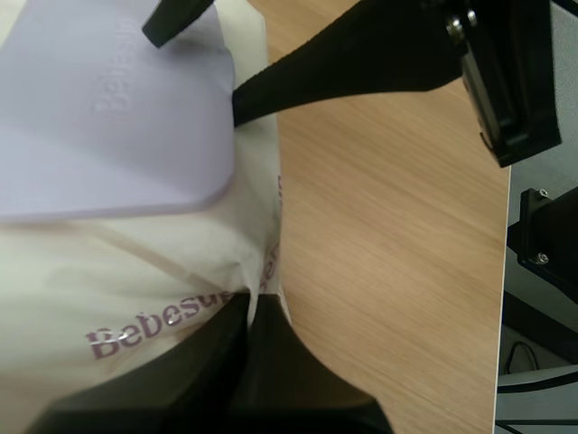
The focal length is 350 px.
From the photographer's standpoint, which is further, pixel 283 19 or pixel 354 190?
pixel 283 19

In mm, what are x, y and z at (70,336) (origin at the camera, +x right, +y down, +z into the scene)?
(-63, 34, 97)

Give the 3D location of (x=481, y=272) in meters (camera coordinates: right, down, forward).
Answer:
(0.125, 0.038, 0.234)

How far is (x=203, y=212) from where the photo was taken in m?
0.100

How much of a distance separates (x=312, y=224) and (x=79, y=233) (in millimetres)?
133

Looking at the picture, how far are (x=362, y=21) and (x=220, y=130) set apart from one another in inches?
2.02

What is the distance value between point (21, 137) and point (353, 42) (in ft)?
0.300

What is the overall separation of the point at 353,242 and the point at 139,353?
0.137 metres

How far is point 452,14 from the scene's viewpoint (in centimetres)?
8.4

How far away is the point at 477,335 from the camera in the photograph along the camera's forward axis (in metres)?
0.208

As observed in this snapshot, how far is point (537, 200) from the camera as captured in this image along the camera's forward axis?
0.279m

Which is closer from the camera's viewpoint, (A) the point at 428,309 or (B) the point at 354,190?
(A) the point at 428,309

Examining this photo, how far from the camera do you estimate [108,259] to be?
96 millimetres

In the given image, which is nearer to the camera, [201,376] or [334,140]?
[201,376]

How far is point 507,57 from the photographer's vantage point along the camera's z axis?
91mm

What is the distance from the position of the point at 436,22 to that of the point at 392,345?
0.513 feet

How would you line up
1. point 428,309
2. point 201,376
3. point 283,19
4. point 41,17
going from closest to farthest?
point 201,376, point 41,17, point 428,309, point 283,19

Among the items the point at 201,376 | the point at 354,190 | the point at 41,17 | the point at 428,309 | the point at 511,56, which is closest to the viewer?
the point at 201,376

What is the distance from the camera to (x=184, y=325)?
0.109 metres

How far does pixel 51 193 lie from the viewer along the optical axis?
0.088m

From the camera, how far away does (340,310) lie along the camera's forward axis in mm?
187

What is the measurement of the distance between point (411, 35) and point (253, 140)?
0.065 m

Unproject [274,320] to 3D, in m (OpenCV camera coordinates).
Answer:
(-0.006, 0.030, 0.100)
